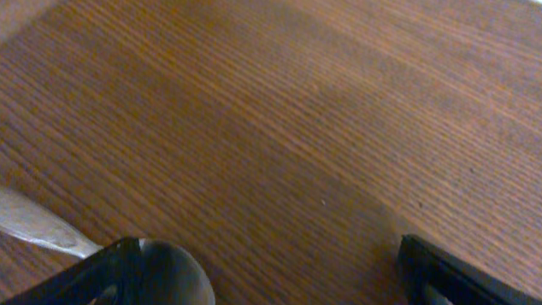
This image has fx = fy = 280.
Does the spot at pixel (396, 285) appear deeper in the image than the spot at pixel (111, 142)?

no

How far does the spot at pixel (154, 113) lie from the point of view of this shot?

12.7 cm

Which of the spot at pixel (141, 202) and the spot at pixel (267, 35) is at the greater distance from the camera?

the spot at pixel (267, 35)

In this image, is the spot at pixel (395, 229) over 20 cm away from the camera?

no

